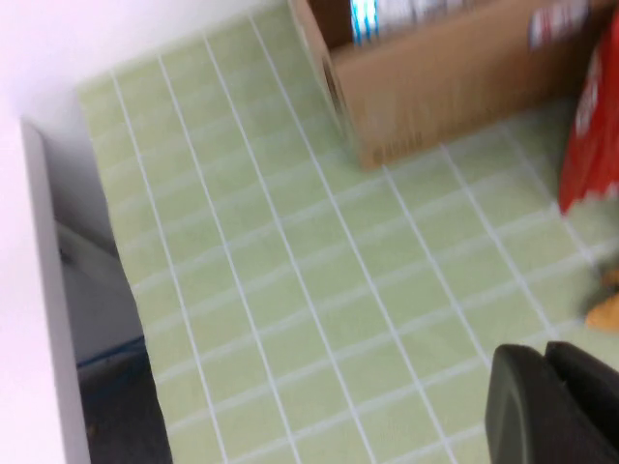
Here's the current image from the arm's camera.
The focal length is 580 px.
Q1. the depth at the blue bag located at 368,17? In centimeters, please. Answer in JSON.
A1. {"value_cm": 38.9}

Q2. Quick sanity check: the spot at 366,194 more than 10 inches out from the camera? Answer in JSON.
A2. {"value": true}

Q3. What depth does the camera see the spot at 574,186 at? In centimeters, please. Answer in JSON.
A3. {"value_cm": 39.5}

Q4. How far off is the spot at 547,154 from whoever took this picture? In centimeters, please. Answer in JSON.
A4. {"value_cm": 45.4}

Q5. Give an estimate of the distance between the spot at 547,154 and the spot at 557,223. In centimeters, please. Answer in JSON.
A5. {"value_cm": 6.0}

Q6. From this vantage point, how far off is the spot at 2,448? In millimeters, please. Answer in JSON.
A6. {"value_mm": 463}

